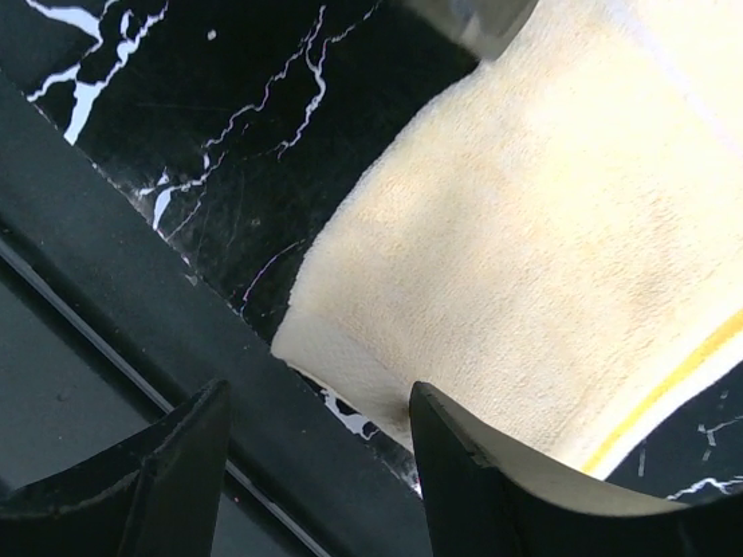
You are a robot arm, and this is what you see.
How far to the left or right of where the gripper is pointing is the pale yellow towel at (x=538, y=255)? Measure in centimeters. Format: JSON Count right as positive. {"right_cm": 6.9}
how far is the pale yellow towel at (x=538, y=255) in front of gripper along the direction its pointing
Measure in centimeters. Format: JSON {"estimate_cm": 4.2}
